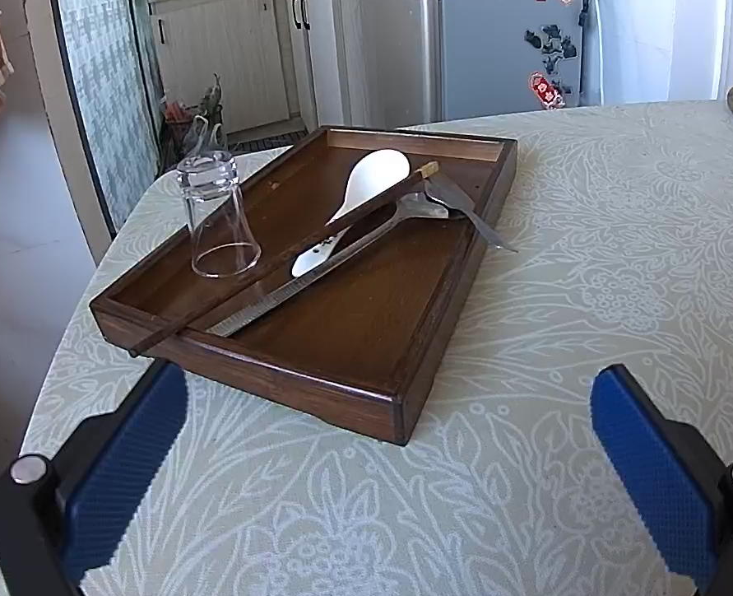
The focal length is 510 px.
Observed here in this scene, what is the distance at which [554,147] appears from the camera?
0.43 m

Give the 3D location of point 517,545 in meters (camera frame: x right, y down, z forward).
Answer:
(0.052, 0.089, 0.158)

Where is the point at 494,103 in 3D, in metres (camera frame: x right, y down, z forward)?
(0.271, -0.405, 0.982)

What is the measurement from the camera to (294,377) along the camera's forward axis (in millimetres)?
200

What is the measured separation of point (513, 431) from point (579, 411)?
1.23 inches

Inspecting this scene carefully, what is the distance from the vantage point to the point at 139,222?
1.254 ft

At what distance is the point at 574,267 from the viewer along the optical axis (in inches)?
11.13

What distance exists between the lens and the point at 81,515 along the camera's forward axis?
0.218 feet

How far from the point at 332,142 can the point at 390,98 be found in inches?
30.95

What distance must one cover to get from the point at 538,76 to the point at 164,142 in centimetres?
143.7

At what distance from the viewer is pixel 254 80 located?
2021 mm

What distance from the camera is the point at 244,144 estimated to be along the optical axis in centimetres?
212.8

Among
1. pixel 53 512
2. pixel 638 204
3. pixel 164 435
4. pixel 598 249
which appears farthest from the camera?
pixel 638 204

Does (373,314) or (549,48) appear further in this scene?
(549,48)

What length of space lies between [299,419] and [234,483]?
42 mm

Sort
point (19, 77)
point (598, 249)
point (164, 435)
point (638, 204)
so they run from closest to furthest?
1. point (164, 435)
2. point (598, 249)
3. point (638, 204)
4. point (19, 77)

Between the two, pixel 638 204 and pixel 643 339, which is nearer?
pixel 643 339

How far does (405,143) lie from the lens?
0.41 meters

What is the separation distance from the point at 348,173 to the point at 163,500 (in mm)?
287

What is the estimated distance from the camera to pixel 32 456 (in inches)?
2.79

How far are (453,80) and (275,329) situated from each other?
839mm

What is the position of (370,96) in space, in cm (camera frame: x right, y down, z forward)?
(0.9, -53.6, 127.8)
